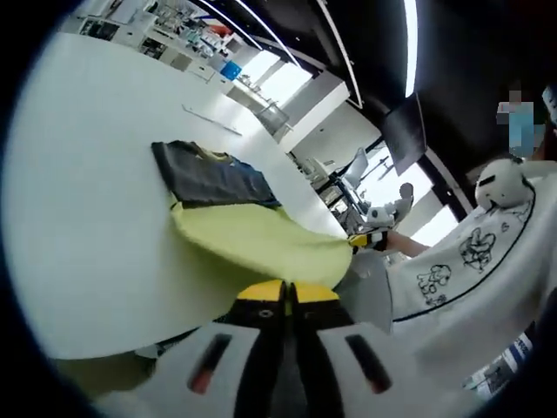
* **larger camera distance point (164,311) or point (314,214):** Point (314,214)
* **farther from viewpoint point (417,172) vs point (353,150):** Point (353,150)
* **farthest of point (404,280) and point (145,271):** Point (404,280)
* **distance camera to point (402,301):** 20.3cm
